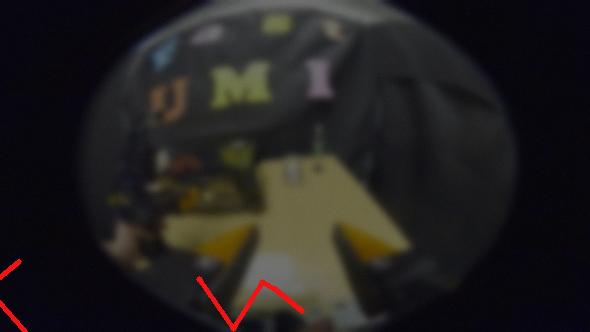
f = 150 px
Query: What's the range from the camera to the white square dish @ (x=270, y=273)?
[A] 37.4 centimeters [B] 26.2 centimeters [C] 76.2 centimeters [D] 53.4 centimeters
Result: B
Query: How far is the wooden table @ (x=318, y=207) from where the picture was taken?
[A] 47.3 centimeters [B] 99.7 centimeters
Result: A
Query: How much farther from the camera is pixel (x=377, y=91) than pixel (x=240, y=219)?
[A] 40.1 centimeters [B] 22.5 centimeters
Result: A
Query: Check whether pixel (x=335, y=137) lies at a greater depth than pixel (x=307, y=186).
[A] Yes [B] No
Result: A
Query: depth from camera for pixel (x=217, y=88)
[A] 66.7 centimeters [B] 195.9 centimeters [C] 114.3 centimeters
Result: A
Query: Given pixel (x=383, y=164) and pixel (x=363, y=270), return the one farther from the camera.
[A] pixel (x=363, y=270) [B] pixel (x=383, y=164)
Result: B
